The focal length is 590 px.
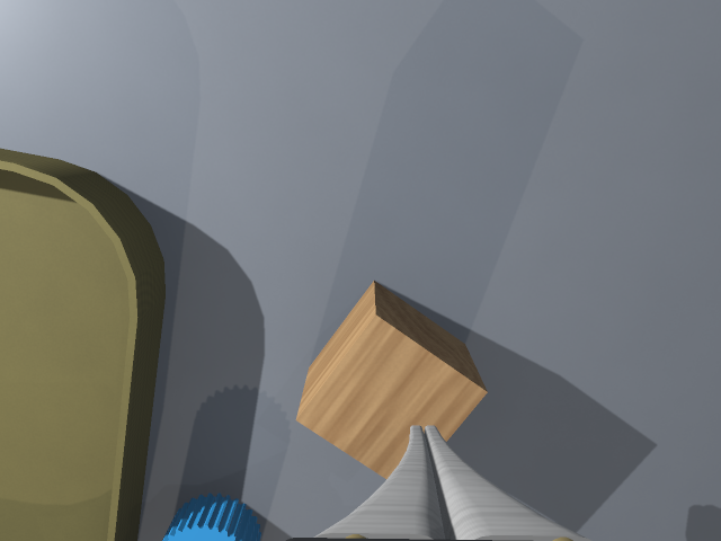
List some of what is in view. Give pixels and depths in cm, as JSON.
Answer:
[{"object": "cube", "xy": [388, 381], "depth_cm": 17.0}]

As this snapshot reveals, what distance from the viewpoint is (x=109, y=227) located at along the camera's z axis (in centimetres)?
17.5

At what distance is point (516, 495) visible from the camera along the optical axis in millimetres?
223

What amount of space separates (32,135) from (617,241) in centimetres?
19.8

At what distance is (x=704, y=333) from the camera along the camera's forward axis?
0.680ft

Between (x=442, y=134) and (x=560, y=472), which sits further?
(x=560, y=472)

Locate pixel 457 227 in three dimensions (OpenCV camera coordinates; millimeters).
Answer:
(33, -15, 200)

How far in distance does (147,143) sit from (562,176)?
0.452 ft

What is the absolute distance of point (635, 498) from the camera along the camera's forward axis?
0.22m

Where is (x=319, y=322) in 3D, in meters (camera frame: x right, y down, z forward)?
(-0.014, 0.018, 0.208)

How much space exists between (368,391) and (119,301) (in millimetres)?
95

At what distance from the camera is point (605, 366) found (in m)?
0.21

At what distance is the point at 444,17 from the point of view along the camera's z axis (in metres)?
0.18

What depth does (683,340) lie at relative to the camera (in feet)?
0.68

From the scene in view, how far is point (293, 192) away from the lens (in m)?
0.20

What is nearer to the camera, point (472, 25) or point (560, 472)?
point (472, 25)

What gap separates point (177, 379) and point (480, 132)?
13.6 centimetres

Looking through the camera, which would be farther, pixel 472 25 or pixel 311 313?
pixel 311 313
